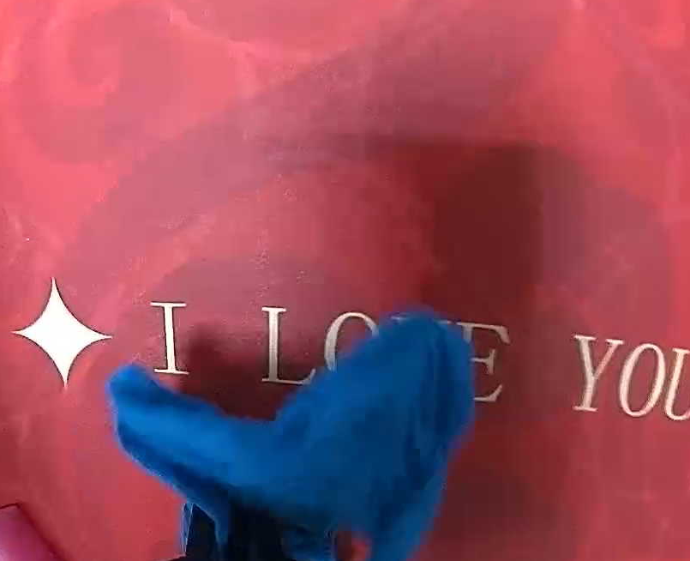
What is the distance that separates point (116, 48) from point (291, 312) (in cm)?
7.1

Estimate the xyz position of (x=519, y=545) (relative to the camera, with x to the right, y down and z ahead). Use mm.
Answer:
(47, 63, 116)

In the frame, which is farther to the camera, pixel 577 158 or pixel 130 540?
pixel 130 540

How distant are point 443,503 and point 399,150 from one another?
0.259ft

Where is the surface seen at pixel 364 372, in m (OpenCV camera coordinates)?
(0.004, 0.018, 0.103)

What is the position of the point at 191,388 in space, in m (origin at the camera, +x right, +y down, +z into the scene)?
(-0.035, 0.024, 0.115)

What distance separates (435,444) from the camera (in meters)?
0.11

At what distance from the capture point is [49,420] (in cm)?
12.1

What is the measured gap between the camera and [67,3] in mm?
101

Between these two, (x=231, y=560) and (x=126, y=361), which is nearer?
(x=231, y=560)

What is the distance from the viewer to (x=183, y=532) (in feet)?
0.40

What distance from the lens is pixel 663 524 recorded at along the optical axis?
0.367ft

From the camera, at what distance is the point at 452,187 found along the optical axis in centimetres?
10.4

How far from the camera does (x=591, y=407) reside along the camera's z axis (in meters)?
0.11

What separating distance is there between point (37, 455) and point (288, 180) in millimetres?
102

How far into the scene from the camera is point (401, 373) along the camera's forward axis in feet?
0.34

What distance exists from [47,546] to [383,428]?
11.3 cm

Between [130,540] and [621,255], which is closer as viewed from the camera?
[621,255]

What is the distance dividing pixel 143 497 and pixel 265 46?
0.11 m

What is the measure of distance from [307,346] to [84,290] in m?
0.05

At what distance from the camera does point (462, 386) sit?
0.11m
